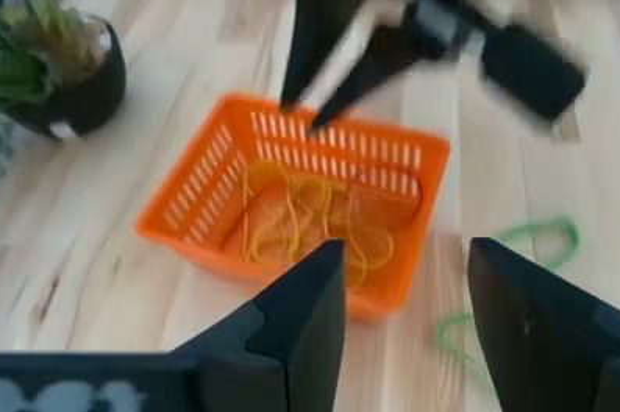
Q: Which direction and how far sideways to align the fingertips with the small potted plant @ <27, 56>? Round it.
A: Left by 9 in
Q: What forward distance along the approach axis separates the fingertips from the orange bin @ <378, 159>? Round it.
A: About 8 in
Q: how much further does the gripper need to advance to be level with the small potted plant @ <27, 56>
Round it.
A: About 9 in
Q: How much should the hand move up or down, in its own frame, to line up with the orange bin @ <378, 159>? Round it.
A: Down by 2 in
